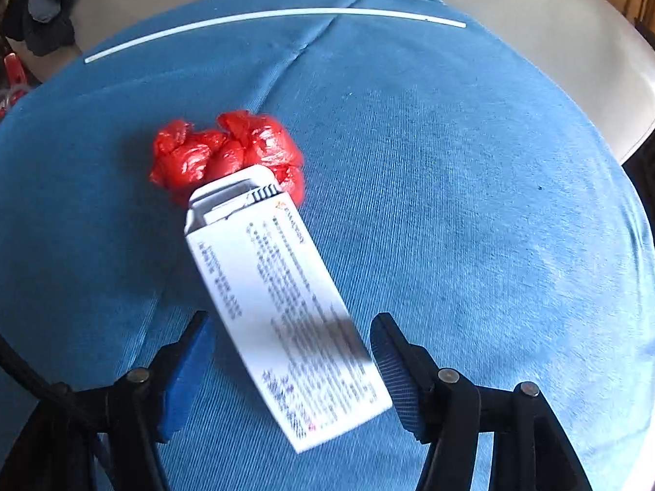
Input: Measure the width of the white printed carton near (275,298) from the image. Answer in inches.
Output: 2
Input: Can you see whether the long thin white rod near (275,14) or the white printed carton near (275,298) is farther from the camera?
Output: long thin white rod
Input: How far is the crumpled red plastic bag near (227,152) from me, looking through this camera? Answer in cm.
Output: 14
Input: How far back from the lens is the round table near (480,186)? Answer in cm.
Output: 17
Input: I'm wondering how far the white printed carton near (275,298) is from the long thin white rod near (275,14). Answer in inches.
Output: 14
